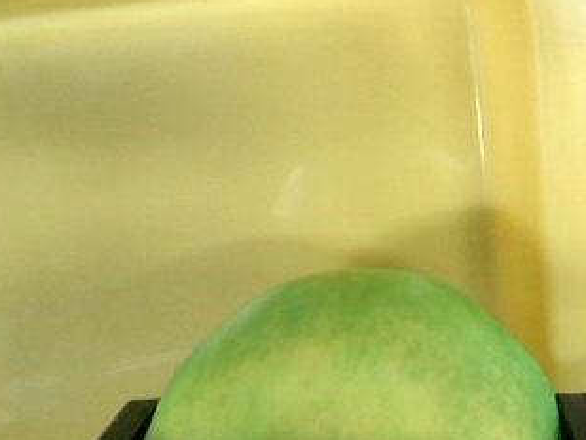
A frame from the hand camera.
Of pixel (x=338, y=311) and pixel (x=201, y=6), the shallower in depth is pixel (x=338, y=311).
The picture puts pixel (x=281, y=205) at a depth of 18.1 cm.
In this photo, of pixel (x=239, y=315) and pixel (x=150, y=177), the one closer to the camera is pixel (x=239, y=315).
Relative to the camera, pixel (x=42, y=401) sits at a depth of 21.4 cm.
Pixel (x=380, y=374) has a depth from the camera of 12.0 cm.
